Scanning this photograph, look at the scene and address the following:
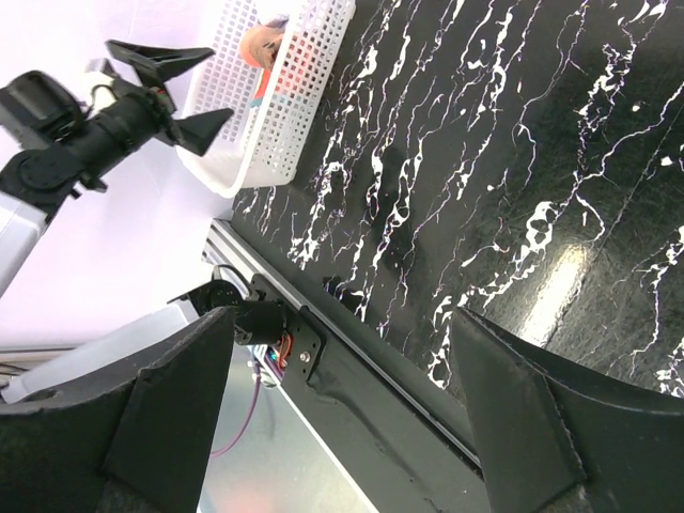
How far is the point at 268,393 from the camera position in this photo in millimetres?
630

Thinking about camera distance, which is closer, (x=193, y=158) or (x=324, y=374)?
(x=324, y=374)

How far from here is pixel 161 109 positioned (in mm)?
495

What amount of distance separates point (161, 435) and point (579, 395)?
84 millimetres

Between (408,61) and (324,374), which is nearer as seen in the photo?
(408,61)

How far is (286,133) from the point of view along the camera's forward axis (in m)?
0.571

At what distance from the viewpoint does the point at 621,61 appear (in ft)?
1.066

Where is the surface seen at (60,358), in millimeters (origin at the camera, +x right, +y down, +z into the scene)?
(-281, 96, 407)

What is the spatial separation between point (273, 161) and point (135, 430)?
0.534 m

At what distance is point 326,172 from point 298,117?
85 millimetres

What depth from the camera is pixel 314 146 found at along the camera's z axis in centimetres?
60.6

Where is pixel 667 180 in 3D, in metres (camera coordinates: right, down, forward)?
(0.230, -0.058, 0.296)

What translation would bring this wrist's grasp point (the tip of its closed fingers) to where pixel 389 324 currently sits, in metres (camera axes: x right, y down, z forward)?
(0.050, 0.052, 0.323)

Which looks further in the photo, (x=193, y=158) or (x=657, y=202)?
(x=193, y=158)

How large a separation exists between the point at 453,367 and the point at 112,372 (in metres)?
0.363

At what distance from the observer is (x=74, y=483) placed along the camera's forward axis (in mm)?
63

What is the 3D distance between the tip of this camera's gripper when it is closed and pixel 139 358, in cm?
7.0

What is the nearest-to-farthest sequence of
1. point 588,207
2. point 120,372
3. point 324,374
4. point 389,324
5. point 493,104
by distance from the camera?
point 120,372 → point 588,207 → point 493,104 → point 389,324 → point 324,374

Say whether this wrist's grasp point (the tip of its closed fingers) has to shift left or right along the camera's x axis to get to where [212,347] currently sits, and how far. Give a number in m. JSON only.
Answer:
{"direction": "left", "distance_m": 0.038}

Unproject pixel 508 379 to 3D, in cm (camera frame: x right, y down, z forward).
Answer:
(3.7, 2.7, 9.6)

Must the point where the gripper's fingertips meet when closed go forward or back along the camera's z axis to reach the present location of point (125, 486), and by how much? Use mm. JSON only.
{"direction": "back", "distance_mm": 73}

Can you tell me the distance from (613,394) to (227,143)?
75.0 centimetres

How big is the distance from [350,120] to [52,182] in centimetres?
34.8

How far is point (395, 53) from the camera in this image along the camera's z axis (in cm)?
50.5

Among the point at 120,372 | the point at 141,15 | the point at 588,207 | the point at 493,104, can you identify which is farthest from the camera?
the point at 141,15

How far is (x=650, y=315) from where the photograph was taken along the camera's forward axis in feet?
0.970

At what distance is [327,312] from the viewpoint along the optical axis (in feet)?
1.815
